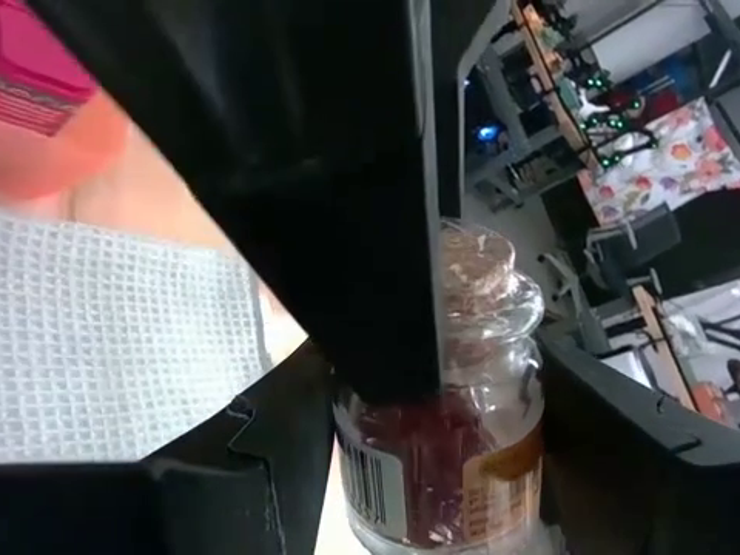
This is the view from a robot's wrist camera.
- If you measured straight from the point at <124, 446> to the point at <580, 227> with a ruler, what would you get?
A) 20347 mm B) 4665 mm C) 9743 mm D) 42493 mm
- B
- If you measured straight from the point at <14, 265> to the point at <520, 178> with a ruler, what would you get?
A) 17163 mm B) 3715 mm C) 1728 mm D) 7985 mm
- B
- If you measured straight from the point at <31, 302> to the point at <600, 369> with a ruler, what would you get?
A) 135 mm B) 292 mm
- B
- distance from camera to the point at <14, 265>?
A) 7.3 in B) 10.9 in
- B
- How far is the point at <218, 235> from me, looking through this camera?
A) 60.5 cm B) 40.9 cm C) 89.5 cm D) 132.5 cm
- B
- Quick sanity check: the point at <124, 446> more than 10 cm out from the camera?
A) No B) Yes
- B
